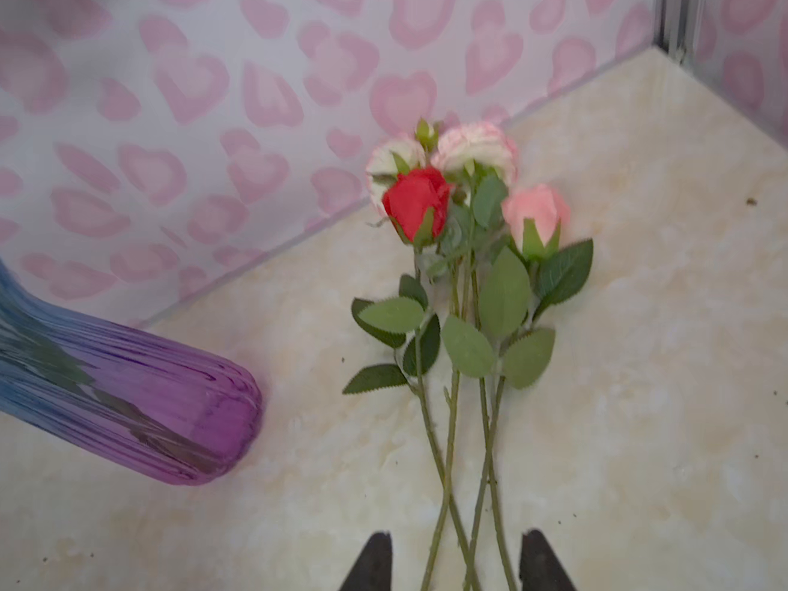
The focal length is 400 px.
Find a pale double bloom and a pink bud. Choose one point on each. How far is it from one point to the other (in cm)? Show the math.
Pale double bloom: pixel (465, 146), depth ≈ 33.3 cm
Pink bud: pixel (534, 212), depth ≈ 31.6 cm
Offset across the image ≈ 7.7 cm
Depth offset = 33.3 - 31.6 = 1.7 cm
Straight-line distance = √(offset across the image² + depth offset²) = √(7.7² + 1.7²) = 7.9 cm
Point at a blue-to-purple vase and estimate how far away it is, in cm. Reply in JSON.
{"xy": [85, 392], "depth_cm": 26.4}
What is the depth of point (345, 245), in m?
0.448
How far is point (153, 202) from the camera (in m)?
0.437
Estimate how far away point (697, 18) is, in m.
0.420
